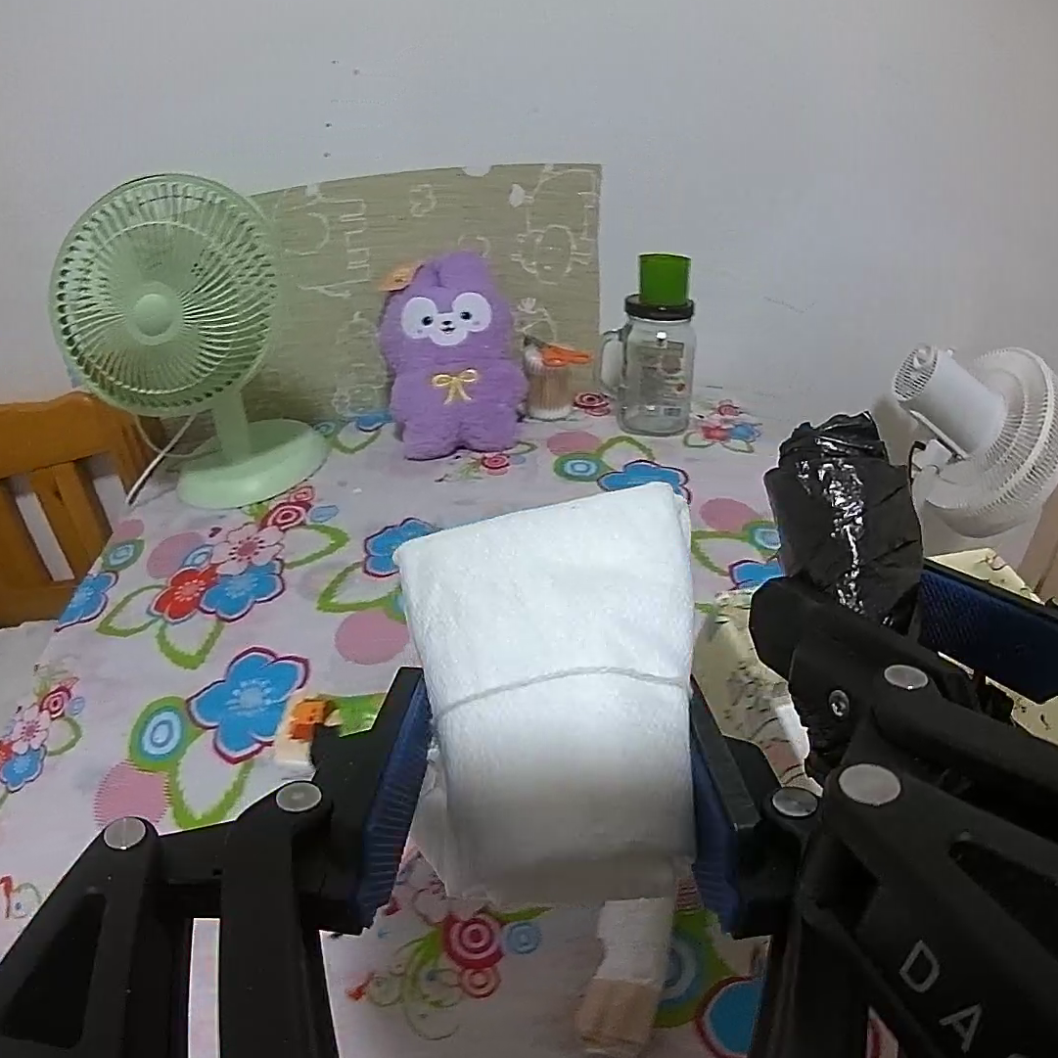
The 3D distance between the purple plush toy at (461, 385) and the green lid at (662, 275) comes to 222 mm.
The purple plush toy has a width of 125 mm.
